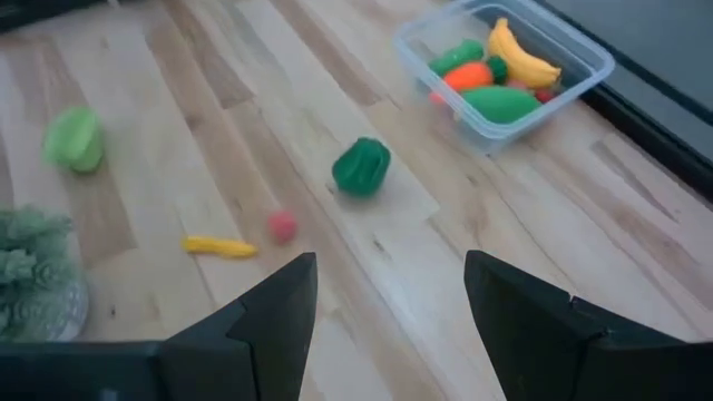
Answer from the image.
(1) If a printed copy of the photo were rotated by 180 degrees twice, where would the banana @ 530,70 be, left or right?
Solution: right
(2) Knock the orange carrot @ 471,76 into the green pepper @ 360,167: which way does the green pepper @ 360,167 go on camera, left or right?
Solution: left
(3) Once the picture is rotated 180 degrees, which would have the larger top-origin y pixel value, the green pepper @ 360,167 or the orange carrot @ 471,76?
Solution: the orange carrot
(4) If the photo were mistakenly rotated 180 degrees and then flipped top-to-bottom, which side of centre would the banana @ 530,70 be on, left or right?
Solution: left
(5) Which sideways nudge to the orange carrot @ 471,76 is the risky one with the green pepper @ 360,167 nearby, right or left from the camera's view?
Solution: left
